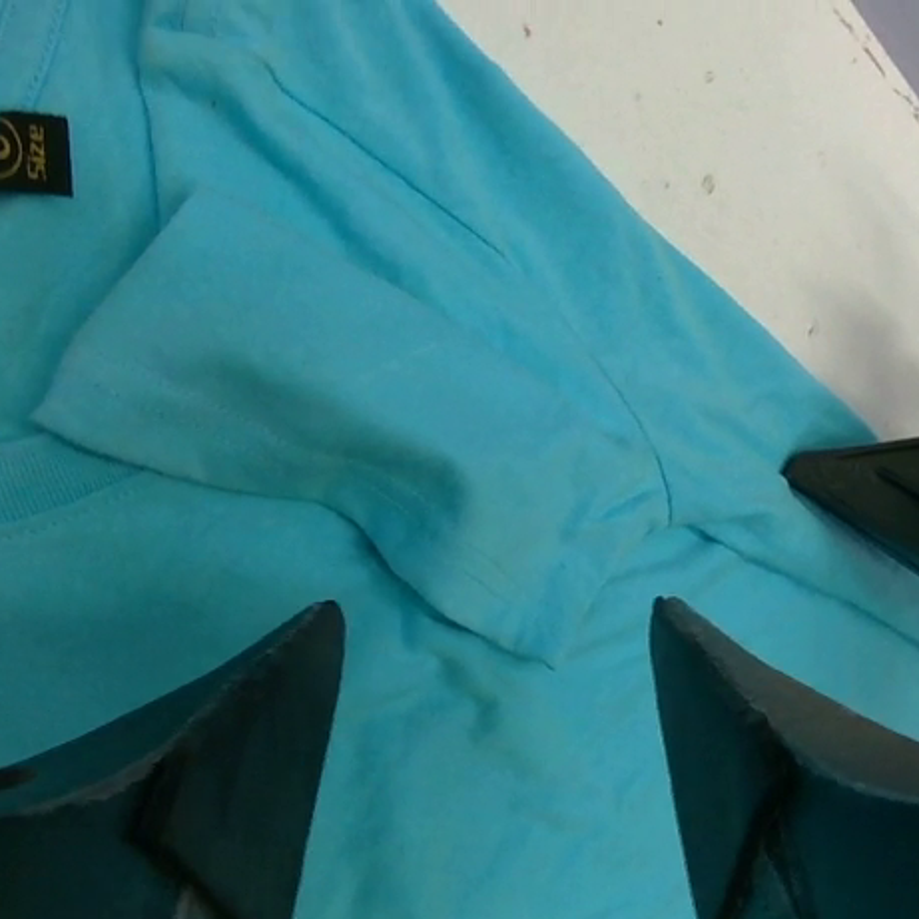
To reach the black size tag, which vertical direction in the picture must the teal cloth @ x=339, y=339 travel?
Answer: up
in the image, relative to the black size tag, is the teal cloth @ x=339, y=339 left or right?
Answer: right
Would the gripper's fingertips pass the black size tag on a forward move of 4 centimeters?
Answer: no
